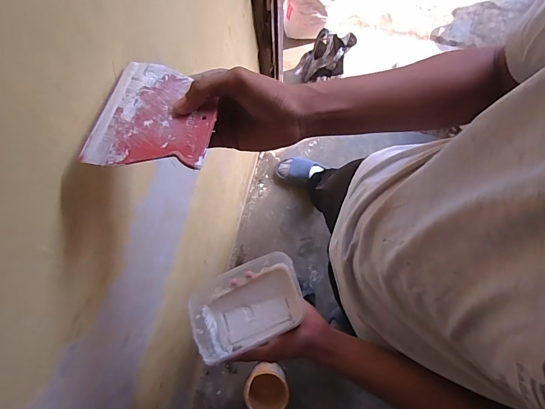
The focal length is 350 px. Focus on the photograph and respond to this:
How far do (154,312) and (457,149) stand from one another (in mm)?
546

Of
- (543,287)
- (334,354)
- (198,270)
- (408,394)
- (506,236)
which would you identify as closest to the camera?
(543,287)

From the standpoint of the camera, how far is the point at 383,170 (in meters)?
0.492

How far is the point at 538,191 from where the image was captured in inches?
8.47

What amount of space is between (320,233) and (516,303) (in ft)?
3.797

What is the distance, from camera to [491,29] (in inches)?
59.86

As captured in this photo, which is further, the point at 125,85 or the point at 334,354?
the point at 334,354

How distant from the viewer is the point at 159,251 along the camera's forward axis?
1.938ft

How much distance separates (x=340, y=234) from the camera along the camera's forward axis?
0.500 metres

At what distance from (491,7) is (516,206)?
1.792 metres

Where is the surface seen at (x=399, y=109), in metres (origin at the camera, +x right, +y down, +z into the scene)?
(0.133, -0.099, 0.362)

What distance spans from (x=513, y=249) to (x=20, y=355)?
40.6 centimetres

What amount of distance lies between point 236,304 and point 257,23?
2.140ft

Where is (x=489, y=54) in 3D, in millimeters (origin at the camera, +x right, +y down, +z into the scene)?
(228, -157, 364)

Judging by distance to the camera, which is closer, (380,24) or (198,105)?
(198,105)

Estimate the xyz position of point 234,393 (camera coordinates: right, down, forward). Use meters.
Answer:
(-0.147, 0.735, 1.346)

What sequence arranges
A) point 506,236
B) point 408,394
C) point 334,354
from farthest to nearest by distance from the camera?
point 334,354 > point 408,394 > point 506,236

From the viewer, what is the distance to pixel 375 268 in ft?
1.356

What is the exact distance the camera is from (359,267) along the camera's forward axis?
0.443m

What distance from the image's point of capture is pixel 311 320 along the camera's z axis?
0.500m

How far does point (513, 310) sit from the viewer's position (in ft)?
0.785

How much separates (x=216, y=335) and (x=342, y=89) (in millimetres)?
399

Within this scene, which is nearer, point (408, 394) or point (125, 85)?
point (125, 85)
